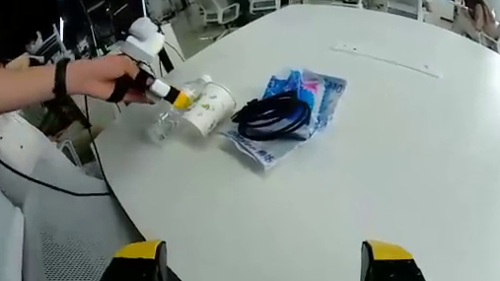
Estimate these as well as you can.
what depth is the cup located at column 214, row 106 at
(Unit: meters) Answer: About 0.325 meters
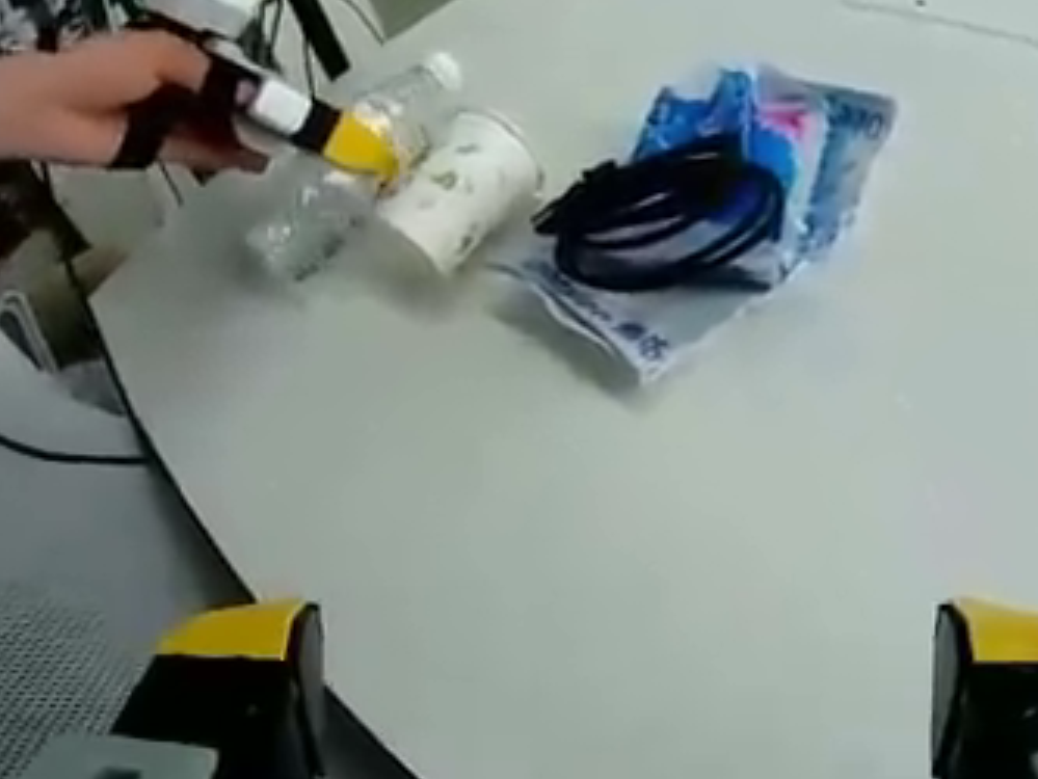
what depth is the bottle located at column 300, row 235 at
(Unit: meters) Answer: About 0.384 meters
